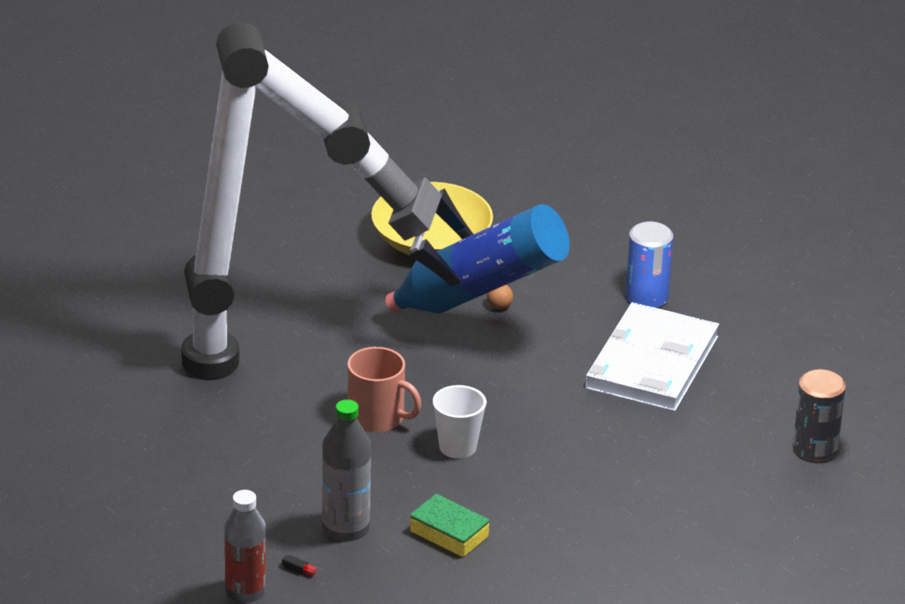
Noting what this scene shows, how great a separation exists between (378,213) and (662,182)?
488mm

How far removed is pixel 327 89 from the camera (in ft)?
18.89

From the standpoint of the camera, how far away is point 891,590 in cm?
472.3

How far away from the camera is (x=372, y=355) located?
197.02 inches

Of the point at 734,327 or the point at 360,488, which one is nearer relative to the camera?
the point at 360,488

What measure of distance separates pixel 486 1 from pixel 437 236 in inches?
29.55

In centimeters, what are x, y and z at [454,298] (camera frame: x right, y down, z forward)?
(0.3, -0.5, 508.8)

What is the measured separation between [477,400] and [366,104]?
0.93m

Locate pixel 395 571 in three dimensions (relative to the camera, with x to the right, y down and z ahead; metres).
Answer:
(-0.078, 0.371, 4.728)

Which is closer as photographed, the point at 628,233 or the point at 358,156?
the point at 358,156

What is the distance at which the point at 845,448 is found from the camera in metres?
4.99

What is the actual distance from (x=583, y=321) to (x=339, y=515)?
649mm

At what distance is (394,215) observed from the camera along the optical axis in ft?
16.48

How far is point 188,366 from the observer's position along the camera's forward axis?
5.08 m

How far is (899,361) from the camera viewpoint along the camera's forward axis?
5.16 metres

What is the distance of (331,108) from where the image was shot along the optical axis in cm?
491.5

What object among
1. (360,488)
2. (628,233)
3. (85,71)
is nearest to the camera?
(360,488)
